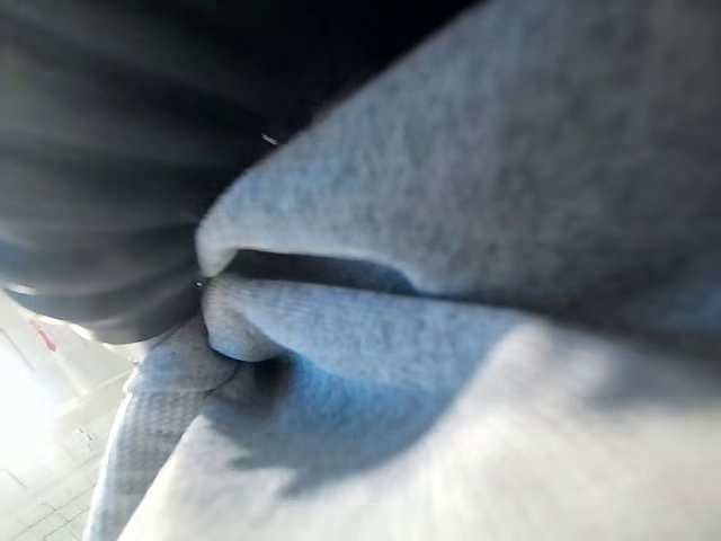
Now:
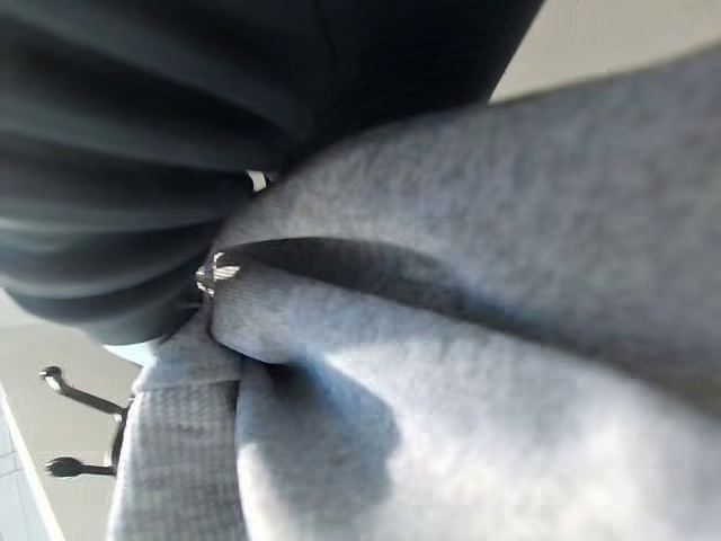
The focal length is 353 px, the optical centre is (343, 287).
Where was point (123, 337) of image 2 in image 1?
on the gripper
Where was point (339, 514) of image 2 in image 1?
out of view
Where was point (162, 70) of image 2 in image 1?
on the gripper
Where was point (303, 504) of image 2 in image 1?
out of view
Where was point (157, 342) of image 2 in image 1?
on the gripper
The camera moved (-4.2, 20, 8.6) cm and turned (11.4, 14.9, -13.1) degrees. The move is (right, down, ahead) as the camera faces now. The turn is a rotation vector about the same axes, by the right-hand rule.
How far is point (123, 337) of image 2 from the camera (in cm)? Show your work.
Match in image 1: it moves with the camera, so can't triangulate
Depth ~ 8.3 cm
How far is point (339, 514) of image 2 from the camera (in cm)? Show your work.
Match in image 1: out of view, so can't triangulate
Depth ~ 6.7 cm
